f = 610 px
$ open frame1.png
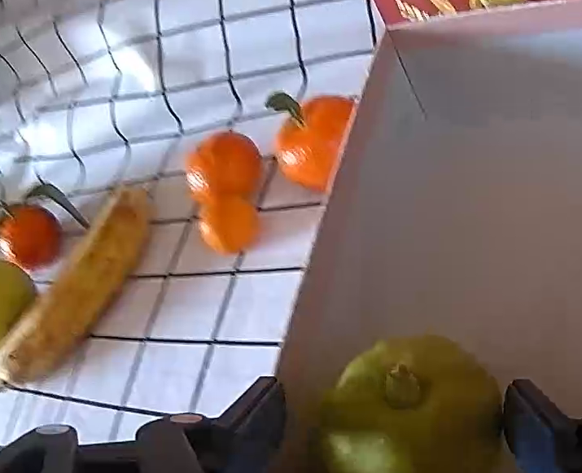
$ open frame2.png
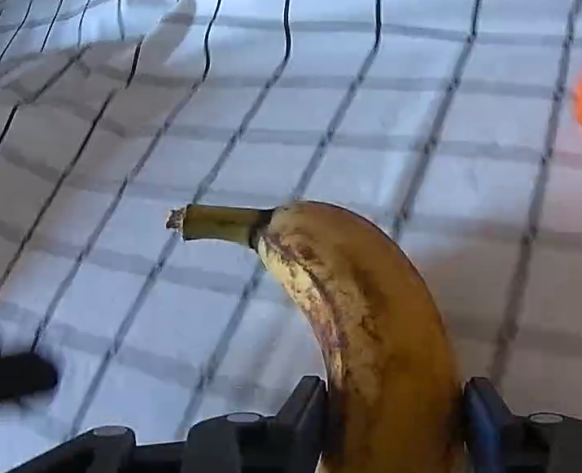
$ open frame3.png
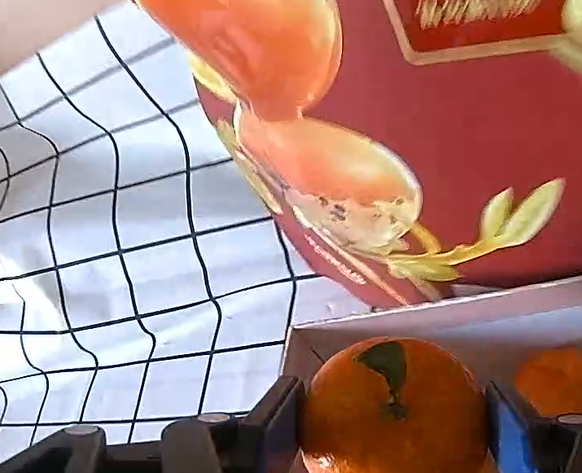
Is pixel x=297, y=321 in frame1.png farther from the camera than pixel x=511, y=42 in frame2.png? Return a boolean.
False
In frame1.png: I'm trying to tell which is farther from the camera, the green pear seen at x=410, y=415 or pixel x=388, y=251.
Pixel x=388, y=251.
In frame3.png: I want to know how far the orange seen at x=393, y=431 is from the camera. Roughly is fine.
11 centimeters.
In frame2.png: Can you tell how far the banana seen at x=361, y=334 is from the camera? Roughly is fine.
12 centimeters.
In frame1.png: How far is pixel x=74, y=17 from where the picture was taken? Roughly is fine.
41 centimeters.
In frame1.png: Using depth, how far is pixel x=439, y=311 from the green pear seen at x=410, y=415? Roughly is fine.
11 centimeters.
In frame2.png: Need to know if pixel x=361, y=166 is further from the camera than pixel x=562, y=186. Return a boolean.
True
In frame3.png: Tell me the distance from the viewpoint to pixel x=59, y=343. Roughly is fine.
36 centimeters.
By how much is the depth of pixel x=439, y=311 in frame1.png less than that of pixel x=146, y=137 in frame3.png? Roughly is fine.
11 centimeters.
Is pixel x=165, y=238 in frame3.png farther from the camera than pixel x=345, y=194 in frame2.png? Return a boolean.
True
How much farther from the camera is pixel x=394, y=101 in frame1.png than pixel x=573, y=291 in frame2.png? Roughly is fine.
7 centimeters.
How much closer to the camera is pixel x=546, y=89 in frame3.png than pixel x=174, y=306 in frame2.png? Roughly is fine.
10 centimeters.
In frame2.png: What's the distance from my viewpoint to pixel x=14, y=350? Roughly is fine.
24 centimeters.
